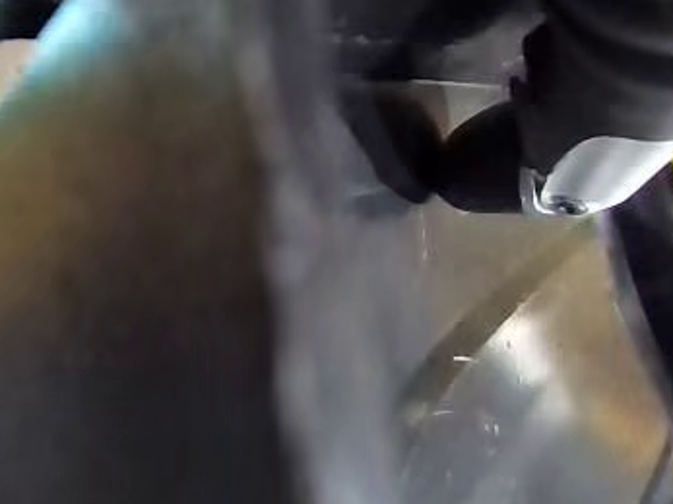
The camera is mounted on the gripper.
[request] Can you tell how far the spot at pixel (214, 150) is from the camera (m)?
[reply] 0.049 metres
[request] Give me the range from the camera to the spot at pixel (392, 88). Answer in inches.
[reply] 3.6 inches
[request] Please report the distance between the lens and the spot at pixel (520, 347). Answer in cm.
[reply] 12.6 centimetres
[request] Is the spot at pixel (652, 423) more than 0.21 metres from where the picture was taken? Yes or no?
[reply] No
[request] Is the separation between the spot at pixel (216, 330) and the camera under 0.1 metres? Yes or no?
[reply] Yes
